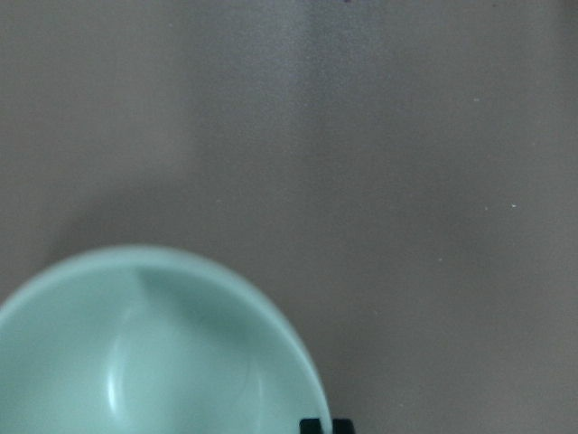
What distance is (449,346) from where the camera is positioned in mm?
198

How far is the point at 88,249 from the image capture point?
7.94 inches

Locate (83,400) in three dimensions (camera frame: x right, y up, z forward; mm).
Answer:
(-96, -86, 193)

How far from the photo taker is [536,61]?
19.9 centimetres

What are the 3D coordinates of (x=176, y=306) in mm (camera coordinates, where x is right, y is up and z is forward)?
(-54, -43, 198)

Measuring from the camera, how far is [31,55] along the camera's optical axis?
0.667 ft

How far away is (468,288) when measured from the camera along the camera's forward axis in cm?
19.9

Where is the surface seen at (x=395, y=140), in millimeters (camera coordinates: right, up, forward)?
(50, 36, 200)

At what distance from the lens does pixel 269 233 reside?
201mm

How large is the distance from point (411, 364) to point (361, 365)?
0.077ft

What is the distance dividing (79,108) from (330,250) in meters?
0.14

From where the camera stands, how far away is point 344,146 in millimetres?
200

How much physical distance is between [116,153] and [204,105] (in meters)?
0.05

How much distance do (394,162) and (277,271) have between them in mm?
77

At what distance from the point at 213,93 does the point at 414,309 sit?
142 millimetres

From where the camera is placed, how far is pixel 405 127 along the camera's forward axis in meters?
0.20

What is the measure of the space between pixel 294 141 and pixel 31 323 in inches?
5.61

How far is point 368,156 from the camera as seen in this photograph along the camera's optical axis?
20.0cm
